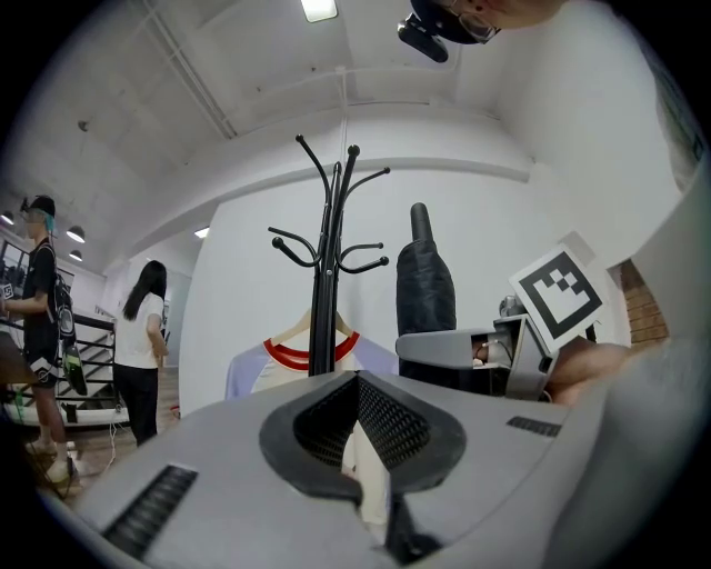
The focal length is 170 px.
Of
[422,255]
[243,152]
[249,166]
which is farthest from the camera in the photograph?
[243,152]

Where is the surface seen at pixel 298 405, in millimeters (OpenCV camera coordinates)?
(-27, 55, 64)

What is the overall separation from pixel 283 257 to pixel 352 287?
408 mm

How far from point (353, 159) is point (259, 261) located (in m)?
0.789

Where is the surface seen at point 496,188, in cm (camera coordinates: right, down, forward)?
(87.7, -60.2, 79.1)

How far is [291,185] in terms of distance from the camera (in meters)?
1.021

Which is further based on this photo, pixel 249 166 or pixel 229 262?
pixel 249 166

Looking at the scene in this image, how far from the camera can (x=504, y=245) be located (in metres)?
0.681

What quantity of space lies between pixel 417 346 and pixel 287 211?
1.050m

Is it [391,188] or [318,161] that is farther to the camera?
[391,188]

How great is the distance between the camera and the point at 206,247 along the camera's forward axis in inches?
38.63

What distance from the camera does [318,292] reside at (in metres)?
0.370

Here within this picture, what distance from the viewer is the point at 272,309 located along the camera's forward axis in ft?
2.416

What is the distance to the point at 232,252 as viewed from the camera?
90.4 centimetres

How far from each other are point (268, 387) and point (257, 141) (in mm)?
2230

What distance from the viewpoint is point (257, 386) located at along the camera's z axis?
331 mm

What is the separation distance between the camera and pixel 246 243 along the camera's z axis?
907 mm

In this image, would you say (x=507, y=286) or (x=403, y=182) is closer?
(x=507, y=286)

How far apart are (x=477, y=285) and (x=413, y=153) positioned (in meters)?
0.867

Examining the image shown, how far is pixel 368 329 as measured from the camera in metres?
0.649

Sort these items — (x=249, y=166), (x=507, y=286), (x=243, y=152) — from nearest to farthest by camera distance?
(x=507, y=286)
(x=249, y=166)
(x=243, y=152)

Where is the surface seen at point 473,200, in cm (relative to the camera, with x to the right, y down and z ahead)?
(66.4, -47.3, 78.3)

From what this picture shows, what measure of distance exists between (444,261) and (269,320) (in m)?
0.850
